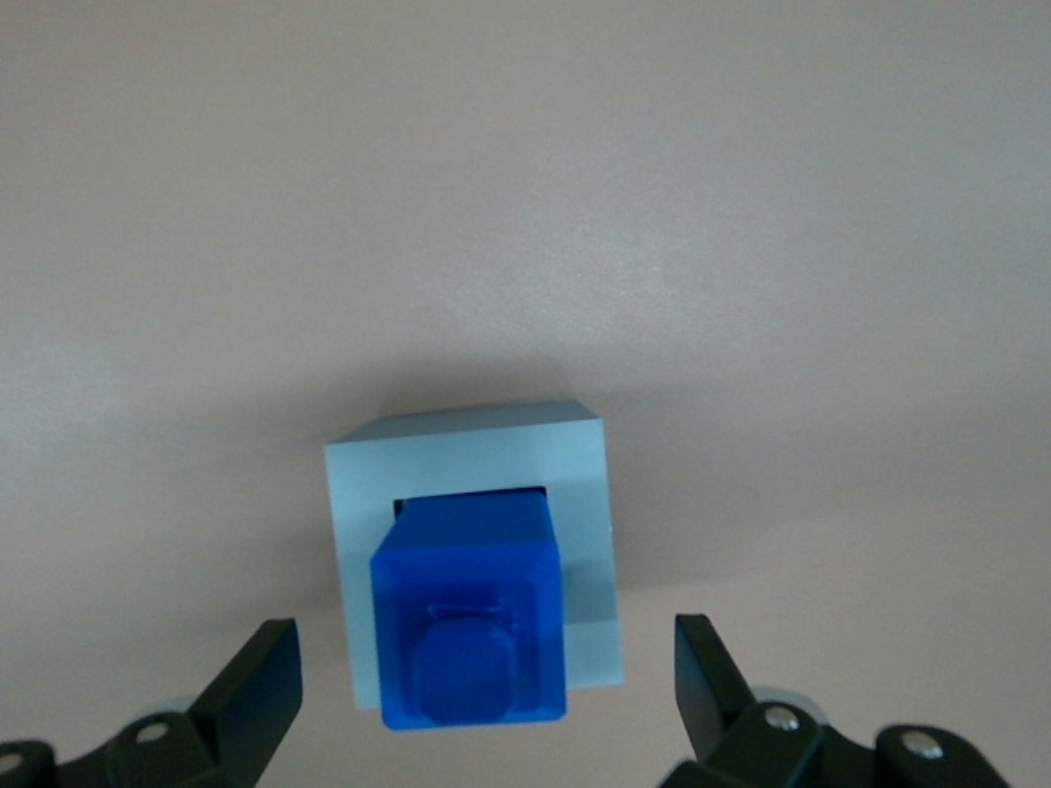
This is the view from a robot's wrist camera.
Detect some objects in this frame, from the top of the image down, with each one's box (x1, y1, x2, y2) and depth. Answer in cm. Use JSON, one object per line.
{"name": "light blue square box", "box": [325, 401, 622, 709], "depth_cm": 21.5}
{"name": "blue plastic block", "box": [371, 489, 567, 729], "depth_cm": 15.2}

